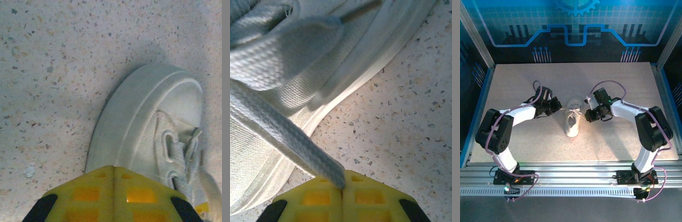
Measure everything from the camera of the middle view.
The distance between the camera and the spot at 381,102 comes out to 12.0 cm.
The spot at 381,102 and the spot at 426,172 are 5.1 cm apart.
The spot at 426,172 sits 11.1 cm from the camera.
